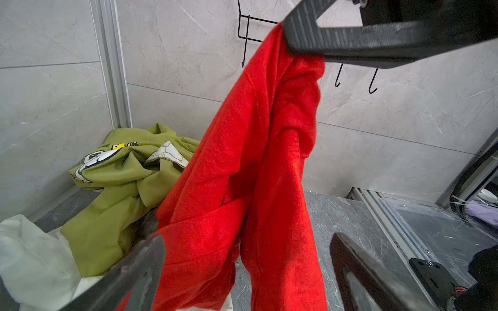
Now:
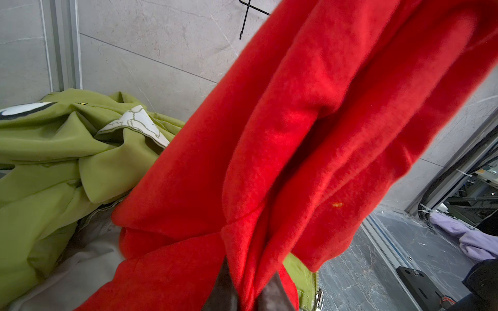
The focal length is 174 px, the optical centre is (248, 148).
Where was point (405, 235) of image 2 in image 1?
[428, 229]
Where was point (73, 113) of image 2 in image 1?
[131, 152]
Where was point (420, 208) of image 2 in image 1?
[452, 200]
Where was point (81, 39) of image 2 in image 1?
[128, 87]
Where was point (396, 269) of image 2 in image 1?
[409, 260]
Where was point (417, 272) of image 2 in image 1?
[432, 264]
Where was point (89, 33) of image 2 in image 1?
[133, 82]
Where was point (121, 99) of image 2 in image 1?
[158, 130]
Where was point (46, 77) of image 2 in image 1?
[109, 118]
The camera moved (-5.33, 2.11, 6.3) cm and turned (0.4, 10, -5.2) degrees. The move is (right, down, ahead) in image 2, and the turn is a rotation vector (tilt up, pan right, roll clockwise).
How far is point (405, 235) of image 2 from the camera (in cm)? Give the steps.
Match in image 1: (428, 229)
Lens distortion: small, but non-square pixels can throw off triangulation
Depth ≈ 46.6 cm
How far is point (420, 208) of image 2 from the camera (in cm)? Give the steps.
Match in image 1: (452, 200)
Lens distortion: small
Corrected for the turn = (452, 200) rotated by (-0.4, -10, 5.2) degrees = (388, 207)
Disparity in x = 388 − 420 = -32 px
Pixels from centre = 388 − 248 = 140 px
Depth = (focal length × move right − pixels from centre × move ahead) ÷ disparity = (174 × (-5.33) − 140 × 6.3) ÷ (-32) = (-927.42 − 882) ÷ (-32) = -1809.42 ÷ (-32) = 56.5 cm
